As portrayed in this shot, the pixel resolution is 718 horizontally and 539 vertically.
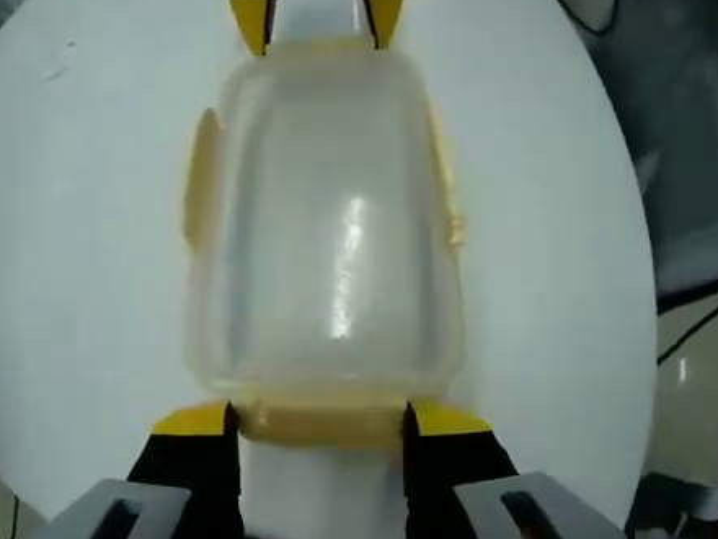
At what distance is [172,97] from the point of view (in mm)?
216

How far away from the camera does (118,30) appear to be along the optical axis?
25.0 centimetres

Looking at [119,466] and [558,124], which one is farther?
[558,124]

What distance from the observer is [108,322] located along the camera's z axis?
0.177 m

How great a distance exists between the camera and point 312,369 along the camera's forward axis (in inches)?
6.32

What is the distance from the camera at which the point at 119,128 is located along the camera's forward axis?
21.2cm

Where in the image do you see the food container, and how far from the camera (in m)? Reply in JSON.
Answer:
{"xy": [323, 240], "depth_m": 0.175}

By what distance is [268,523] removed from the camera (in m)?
0.151

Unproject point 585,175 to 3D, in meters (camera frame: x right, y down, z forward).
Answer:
(0.158, -0.060, 0.196)

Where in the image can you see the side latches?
(199, 172)

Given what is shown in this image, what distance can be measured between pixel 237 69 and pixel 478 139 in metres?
0.178

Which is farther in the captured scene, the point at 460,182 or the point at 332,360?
the point at 460,182

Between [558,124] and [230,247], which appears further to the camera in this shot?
[558,124]

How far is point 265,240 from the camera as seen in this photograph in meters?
0.180

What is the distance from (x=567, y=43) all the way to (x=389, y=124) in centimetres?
22.0

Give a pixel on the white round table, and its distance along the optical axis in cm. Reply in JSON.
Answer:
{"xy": [35, 224], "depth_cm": 19.4}

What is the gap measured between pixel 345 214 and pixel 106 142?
208 millimetres

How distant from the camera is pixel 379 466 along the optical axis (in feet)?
0.525

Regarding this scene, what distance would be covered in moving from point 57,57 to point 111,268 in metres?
0.354

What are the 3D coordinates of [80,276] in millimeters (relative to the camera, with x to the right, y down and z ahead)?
(-191, 9, 184)
